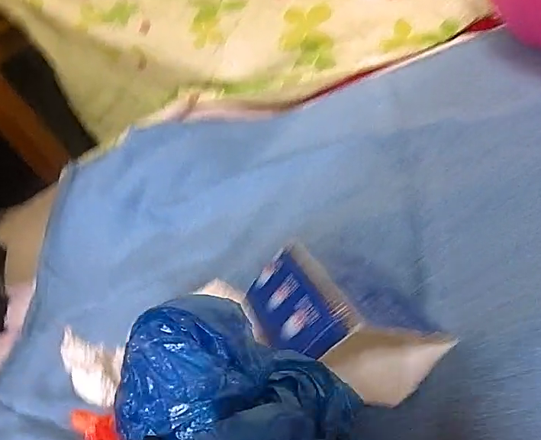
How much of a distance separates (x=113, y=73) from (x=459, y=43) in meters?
0.72

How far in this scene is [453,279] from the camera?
0.762 feet

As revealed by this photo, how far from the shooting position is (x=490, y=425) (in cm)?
16.0

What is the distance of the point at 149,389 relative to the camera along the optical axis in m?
0.11

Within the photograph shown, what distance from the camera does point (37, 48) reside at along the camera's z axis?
0.98 m

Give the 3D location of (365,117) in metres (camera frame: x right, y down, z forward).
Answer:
(0.097, -0.108, 0.469)

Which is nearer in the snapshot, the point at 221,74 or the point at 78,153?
the point at 221,74

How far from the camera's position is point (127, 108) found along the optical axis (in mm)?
1005

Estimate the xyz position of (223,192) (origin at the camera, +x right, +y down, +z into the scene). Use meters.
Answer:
(-0.049, -0.030, 0.502)

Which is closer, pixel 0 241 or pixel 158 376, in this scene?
pixel 158 376

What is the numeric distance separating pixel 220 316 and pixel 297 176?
0.32 m

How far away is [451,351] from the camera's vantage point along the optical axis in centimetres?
19.9

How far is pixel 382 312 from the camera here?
205mm

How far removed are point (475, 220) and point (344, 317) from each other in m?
0.13

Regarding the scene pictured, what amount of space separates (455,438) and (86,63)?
1.03 meters

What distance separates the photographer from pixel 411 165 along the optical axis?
0.34m

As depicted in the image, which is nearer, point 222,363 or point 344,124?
point 222,363

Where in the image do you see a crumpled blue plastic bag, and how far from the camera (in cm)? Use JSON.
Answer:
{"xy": [230, 412], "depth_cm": 9.9}
